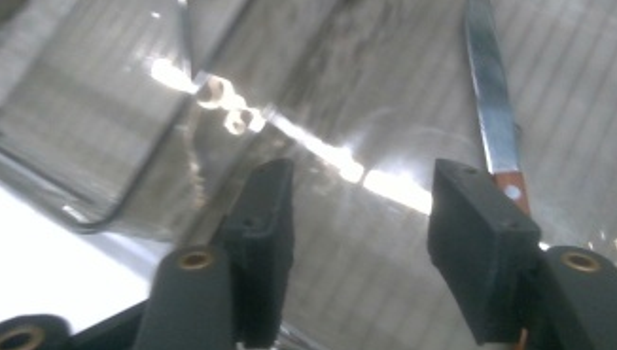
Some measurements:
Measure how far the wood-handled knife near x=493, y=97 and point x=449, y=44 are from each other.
They're about 3.6 centimetres apart.
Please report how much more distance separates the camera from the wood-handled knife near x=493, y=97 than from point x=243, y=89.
Around 2.8 centimetres, I think.
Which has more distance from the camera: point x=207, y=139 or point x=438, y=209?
Point x=207, y=139, it's more distant.
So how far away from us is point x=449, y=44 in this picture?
Somewhere near 20.4 centimetres.
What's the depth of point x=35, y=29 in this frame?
It's roughly 24.5 centimetres from the lens.
